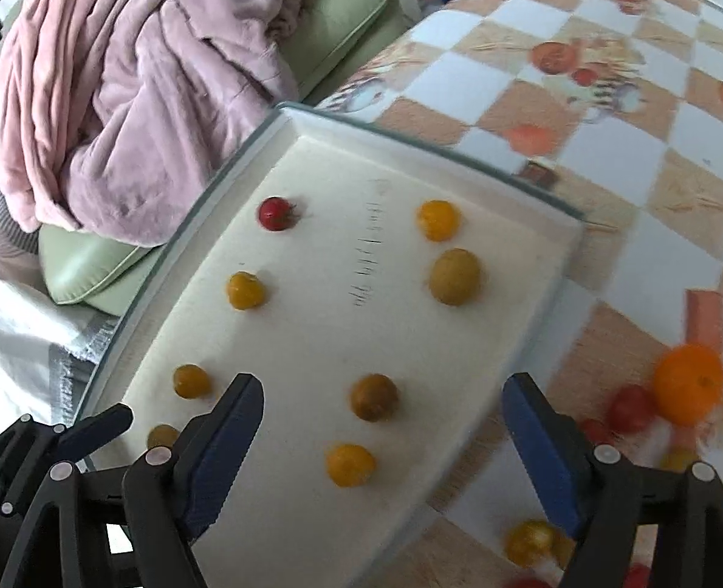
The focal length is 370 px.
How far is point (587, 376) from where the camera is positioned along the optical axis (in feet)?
0.503

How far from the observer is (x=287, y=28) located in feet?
1.749

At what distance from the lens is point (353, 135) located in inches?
8.49

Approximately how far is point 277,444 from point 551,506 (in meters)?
0.151

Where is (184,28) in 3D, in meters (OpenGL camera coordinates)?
(-0.259, 0.372, -0.389)

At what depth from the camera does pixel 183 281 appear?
0.245 m

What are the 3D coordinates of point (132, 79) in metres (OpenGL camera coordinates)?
(-0.365, 0.328, -0.433)

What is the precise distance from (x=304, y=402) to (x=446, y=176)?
0.143 m

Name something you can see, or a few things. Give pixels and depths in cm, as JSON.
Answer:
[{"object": "tablecloth", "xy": [604, 121], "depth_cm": 19.5}]

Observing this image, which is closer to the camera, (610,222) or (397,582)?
(397,582)

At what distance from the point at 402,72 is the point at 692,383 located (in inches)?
11.33

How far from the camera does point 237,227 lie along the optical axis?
250mm

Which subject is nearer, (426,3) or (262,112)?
(262,112)

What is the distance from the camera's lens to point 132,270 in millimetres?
618

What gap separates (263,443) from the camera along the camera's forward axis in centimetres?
19.0

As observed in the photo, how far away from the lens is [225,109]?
0.467 m

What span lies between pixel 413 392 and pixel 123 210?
0.522 m

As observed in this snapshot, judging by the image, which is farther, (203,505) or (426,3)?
(426,3)
